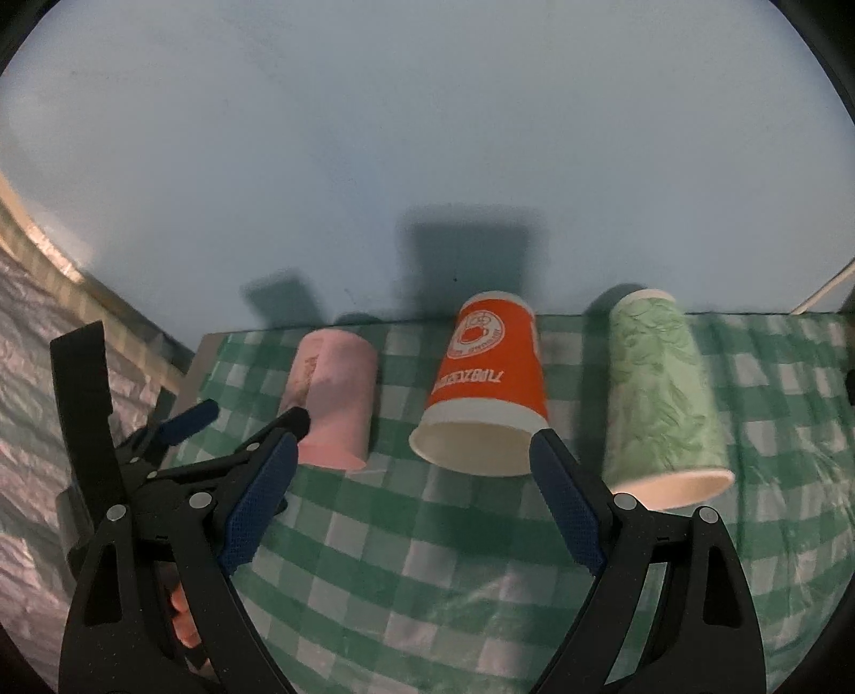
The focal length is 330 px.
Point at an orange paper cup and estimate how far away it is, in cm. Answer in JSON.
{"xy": [489, 385], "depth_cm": 16.6}
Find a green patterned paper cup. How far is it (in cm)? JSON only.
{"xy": [663, 395], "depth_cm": 13.0}
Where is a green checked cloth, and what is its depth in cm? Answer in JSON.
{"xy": [428, 561], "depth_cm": 19.2}
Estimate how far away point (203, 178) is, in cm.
19.1
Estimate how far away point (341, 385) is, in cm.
22.4
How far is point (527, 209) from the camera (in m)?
0.183
